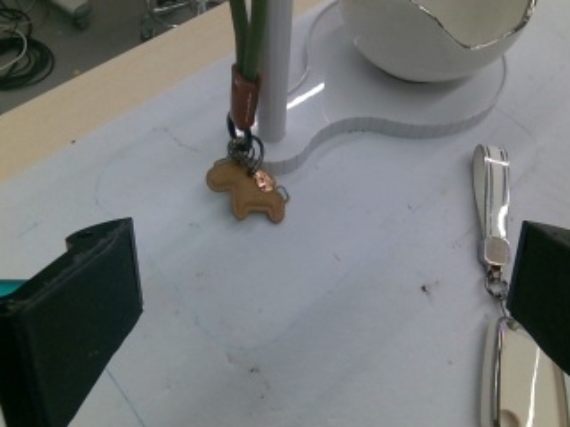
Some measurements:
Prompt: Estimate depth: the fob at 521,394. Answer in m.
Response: 0.202 m

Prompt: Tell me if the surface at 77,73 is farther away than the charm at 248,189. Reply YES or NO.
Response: YES

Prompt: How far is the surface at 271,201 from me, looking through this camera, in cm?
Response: 25.8 cm

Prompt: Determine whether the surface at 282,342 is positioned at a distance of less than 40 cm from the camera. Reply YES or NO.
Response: YES

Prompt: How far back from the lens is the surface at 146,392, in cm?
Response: 20.8 cm

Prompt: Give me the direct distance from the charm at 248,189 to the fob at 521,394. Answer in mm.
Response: 193 mm

